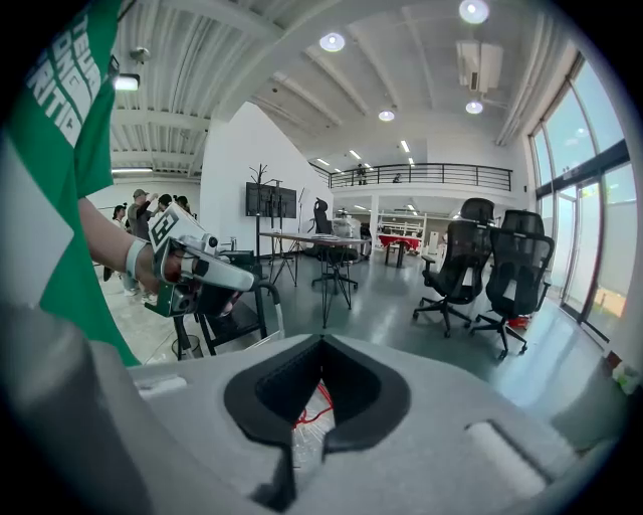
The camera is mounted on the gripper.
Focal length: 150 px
Quick check: how far is the surface at (x=248, y=283) from the surface at (x=454, y=170)? -> about 6.87m
Quick check: how far is the surface at (x=260, y=152) from the surface at (x=284, y=141)? -> about 0.84m
Quick check: how far is the surface at (x=242, y=242) from the surface at (x=301, y=130)? -> about 6.21m
Distance of the surface at (x=242, y=242) from the lens? -> about 2.84m
